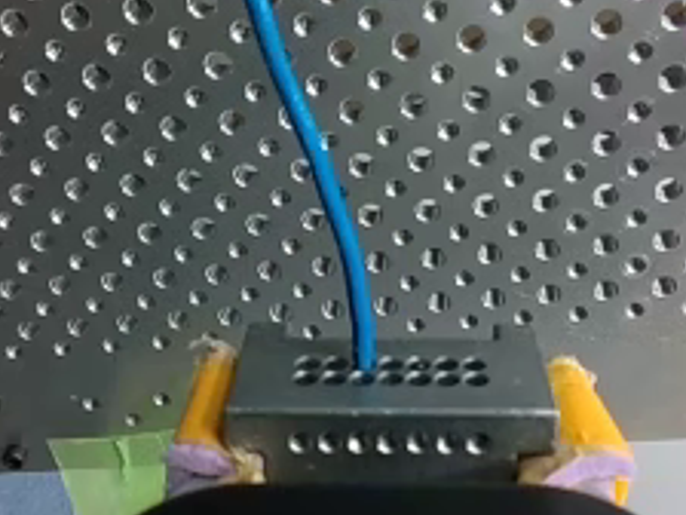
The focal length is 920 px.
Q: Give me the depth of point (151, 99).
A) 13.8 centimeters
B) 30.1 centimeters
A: B)
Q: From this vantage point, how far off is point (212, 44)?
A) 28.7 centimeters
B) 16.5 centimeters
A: A)
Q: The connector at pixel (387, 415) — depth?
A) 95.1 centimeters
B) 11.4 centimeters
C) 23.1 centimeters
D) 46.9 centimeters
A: B)
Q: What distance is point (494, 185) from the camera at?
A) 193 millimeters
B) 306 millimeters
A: B)
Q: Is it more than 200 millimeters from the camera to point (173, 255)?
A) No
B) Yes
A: B)
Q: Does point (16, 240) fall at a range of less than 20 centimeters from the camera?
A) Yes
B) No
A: B)
